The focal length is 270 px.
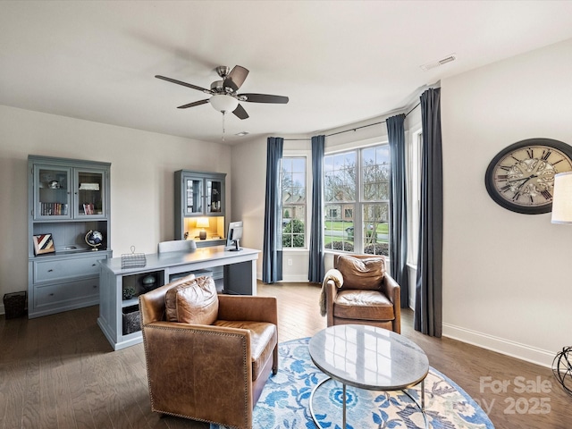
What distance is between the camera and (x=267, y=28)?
2129 millimetres

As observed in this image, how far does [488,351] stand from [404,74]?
9.62 ft

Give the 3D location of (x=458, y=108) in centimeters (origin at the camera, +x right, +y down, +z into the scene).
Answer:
(183, -113, 287)

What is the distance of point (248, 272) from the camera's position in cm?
386

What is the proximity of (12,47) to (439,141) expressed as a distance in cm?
419

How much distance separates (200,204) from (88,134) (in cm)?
208

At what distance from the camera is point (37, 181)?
3.56 m

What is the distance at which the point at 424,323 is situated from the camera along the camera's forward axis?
3.04 meters

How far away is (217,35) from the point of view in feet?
7.28

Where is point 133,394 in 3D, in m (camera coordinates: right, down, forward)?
(-1.17, 1.38, 2.07)

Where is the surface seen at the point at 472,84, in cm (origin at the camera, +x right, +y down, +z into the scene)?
(192, -134, 278)

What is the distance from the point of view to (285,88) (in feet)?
10.5

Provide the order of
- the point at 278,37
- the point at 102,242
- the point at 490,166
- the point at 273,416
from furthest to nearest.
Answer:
the point at 102,242, the point at 490,166, the point at 278,37, the point at 273,416

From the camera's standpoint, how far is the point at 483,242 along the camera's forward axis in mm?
2742

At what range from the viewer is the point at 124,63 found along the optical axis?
2.62 metres

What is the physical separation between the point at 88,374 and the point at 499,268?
3.89 m

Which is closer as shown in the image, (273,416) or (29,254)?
(273,416)

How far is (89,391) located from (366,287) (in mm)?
2740

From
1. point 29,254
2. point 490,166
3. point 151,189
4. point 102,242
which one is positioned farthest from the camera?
point 151,189

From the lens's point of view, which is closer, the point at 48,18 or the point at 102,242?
the point at 48,18

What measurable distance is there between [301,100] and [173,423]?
11.5 feet

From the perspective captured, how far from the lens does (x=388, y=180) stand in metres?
4.21
